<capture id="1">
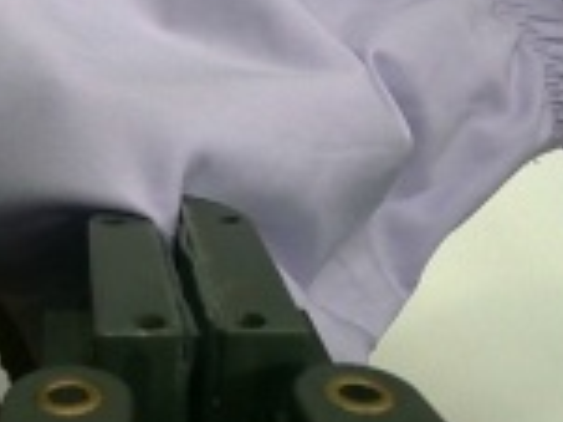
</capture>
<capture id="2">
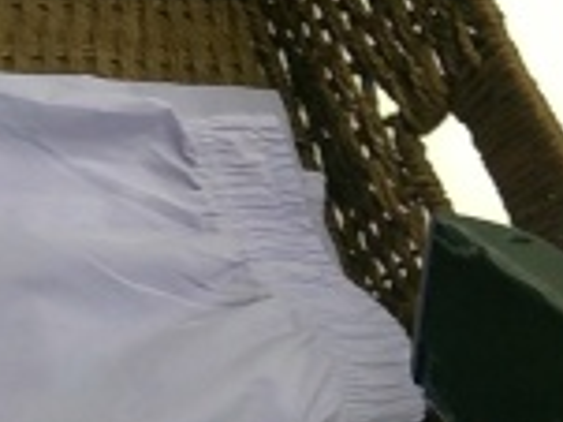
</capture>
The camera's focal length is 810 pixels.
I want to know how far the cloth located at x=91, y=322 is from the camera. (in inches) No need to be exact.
10 inches
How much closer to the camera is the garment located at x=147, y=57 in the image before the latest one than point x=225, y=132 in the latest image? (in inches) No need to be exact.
6 inches
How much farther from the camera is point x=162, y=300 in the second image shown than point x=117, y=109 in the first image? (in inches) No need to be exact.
5 inches
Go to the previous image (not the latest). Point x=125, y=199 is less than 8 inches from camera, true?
Yes
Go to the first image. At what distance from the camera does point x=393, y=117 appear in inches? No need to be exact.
7 inches
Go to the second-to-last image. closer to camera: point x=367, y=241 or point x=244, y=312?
Point x=244, y=312
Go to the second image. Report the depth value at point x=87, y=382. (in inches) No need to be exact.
9 inches
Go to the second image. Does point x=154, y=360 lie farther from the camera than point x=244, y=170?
No
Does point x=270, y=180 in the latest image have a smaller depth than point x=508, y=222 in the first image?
Yes
